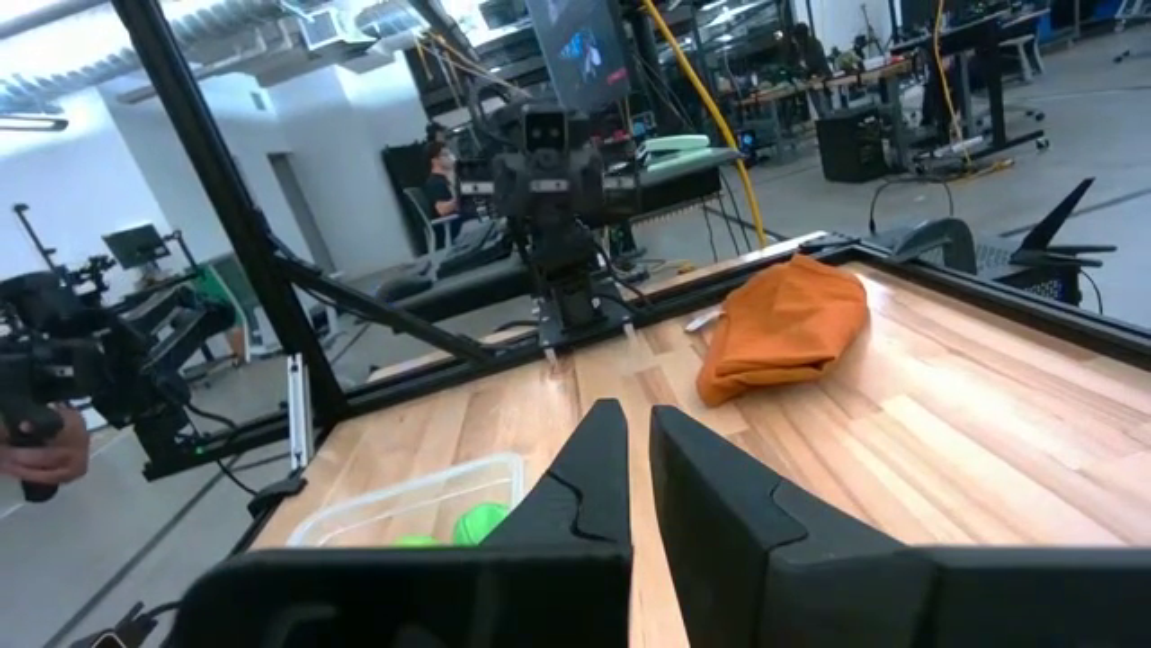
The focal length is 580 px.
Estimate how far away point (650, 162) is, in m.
1.094
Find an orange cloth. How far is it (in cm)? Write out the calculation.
Location: (794, 317)
Edges: (711, 342), (866, 301)
Size in pixels = √((866 − 711)² + (342 − 301)²) = 160 px
Actual size ≈ 16.1 cm
Distance from the camera = focal length × actual size ÷ size in pixels = 580 × 16.1 ÷ 160 = 58.4 cm
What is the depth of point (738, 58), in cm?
508.7
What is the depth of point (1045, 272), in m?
0.942
